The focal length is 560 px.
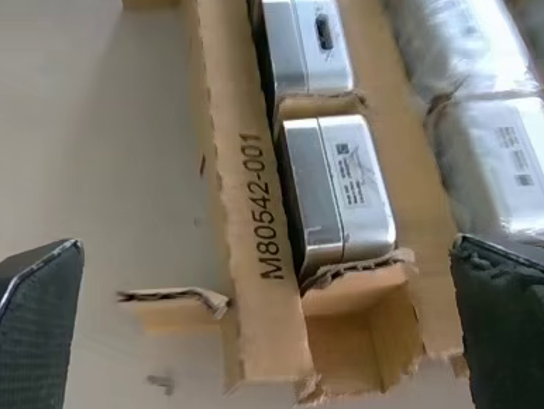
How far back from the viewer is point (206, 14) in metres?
0.18

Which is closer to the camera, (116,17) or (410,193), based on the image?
(410,193)

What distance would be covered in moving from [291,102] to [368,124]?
0.090 ft

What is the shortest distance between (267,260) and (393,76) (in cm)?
7.7

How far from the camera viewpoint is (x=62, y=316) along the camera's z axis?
8.8cm

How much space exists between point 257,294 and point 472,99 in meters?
0.09

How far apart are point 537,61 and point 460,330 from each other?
10.3 cm

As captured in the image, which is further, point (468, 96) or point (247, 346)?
point (468, 96)

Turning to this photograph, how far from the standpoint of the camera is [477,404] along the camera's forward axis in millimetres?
94

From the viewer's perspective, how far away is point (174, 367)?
155 millimetres

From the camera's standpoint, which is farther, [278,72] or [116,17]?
[116,17]

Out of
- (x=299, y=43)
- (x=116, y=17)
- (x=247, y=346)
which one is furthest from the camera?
(x=116, y=17)

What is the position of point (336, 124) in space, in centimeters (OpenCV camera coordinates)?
(1.7, -2.1, 15.3)

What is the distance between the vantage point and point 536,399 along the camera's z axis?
0.250ft

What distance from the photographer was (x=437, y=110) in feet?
0.56

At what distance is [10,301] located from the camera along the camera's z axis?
0.07 meters

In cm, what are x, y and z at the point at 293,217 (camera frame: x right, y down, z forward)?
(0.5, 0.3, 14.4)

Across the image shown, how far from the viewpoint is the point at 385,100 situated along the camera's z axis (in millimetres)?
176

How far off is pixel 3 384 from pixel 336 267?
0.286 feet

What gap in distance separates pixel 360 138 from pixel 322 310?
4.8 centimetres

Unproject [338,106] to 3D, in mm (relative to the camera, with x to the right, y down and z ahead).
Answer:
(18, -28, 160)

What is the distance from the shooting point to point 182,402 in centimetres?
15.0

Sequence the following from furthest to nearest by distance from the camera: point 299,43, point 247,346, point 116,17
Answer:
point 116,17, point 299,43, point 247,346
